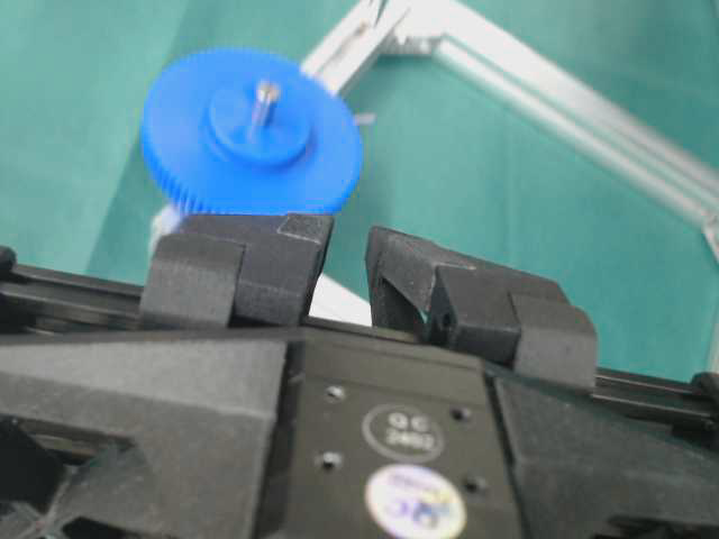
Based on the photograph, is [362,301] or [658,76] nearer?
[362,301]

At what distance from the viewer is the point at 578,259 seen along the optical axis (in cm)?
45.3

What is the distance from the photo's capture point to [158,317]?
12.1 centimetres

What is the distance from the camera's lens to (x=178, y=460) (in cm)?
8.6

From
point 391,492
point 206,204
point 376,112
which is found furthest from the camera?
point 376,112

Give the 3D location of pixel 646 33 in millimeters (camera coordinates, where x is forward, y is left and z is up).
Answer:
(582, -233, 198)

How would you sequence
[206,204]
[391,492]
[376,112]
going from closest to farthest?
[391,492] < [206,204] < [376,112]

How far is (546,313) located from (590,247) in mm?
353

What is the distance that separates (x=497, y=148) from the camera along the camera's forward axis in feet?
1.57

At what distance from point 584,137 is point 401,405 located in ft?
1.46

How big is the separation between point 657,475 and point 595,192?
0.41 meters

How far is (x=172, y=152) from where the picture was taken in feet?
1.16

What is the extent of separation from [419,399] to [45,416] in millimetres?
47

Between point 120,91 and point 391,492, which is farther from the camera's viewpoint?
point 120,91

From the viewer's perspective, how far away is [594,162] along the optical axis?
0.50 m

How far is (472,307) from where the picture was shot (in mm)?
127

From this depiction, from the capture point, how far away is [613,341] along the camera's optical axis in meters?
0.43

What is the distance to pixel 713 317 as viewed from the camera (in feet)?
1.51

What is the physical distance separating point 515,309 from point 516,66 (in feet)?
1.33

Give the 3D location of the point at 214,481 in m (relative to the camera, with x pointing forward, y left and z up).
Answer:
(0.084, 0.016, -0.023)

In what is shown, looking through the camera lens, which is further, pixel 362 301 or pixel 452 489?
pixel 362 301

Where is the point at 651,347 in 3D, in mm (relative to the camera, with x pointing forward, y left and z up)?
(437, -178, -40)

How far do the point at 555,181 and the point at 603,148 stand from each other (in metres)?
0.05
